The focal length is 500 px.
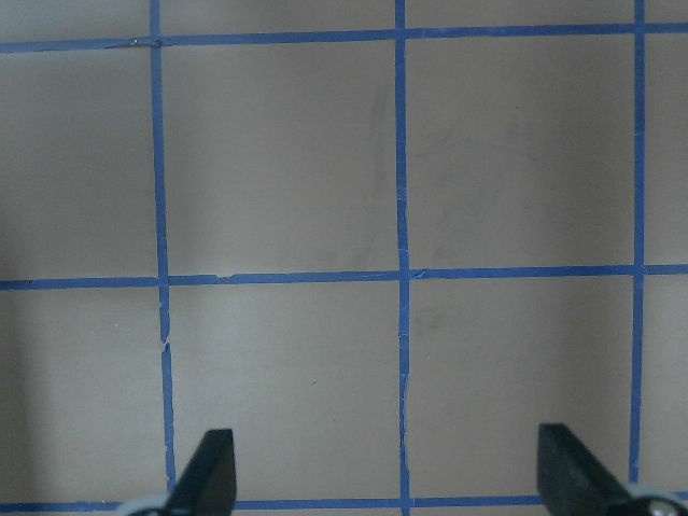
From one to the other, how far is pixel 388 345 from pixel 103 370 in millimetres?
290

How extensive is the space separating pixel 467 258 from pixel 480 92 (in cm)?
16.2

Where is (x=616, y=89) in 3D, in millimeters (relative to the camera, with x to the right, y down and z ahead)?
(265, -163, 485)

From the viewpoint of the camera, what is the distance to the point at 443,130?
1.607 ft

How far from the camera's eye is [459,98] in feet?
1.599

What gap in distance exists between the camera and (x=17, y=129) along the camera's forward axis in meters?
0.493

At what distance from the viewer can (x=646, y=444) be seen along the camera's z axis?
1.667ft

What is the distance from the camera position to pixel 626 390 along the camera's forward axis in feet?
1.656

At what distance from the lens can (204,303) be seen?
0.503 metres

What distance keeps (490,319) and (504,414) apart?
0.325ft

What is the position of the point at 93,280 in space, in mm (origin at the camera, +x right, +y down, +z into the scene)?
(-252, 23, 502)

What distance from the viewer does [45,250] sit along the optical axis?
0.500 m

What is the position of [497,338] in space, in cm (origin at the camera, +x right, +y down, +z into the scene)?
(15.5, 8.1, 50.3)

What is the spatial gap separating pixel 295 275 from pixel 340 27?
0.245 metres

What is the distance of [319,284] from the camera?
0.501 meters

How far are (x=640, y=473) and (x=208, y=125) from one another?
0.562 meters

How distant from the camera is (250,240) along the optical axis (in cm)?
49.9

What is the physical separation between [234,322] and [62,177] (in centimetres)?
22.3
